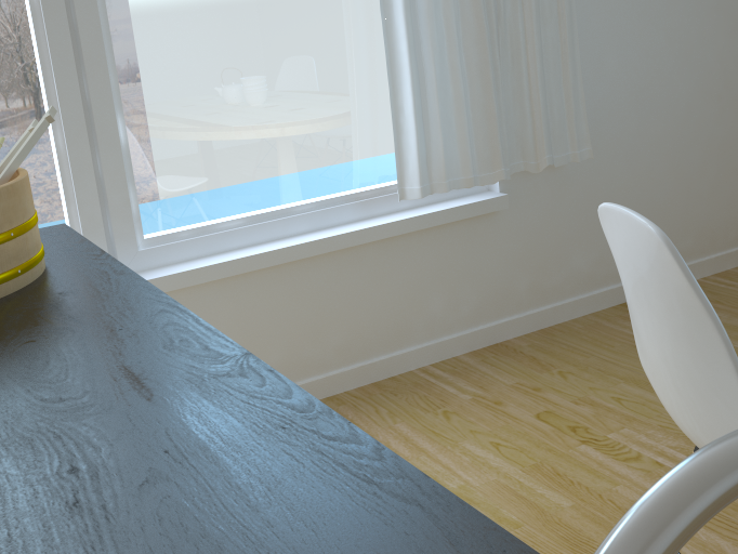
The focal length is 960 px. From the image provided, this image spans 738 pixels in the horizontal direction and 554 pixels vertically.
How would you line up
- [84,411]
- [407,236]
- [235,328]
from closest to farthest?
[84,411], [235,328], [407,236]

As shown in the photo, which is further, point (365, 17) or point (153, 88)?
point (365, 17)

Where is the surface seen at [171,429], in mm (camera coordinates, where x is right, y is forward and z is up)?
(-161, 782, -124)

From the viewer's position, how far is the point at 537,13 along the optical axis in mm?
3182

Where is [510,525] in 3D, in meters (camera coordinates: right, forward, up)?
(0.34, 2.35, -0.60)

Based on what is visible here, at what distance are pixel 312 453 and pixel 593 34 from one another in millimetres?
3030

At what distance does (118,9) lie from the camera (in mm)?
2685

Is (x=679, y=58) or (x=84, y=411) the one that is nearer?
(x=84, y=411)

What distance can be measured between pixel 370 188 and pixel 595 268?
1.01 m

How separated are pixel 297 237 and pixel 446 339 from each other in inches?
27.2

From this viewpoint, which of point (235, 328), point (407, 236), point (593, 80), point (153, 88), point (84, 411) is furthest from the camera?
point (593, 80)

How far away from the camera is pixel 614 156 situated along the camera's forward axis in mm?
3610

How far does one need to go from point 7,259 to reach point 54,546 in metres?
0.68

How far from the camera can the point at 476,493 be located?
8.22 ft

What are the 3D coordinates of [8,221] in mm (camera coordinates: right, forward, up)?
(-468, 1222, 72)

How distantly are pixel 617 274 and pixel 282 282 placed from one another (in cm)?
142

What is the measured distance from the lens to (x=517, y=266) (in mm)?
3486

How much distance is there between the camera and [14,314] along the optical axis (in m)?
1.14

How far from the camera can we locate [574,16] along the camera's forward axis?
3303mm

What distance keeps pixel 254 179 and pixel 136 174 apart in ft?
1.25

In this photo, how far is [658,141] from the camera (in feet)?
12.2

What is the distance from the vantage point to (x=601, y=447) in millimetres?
2680

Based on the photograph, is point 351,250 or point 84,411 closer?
point 84,411
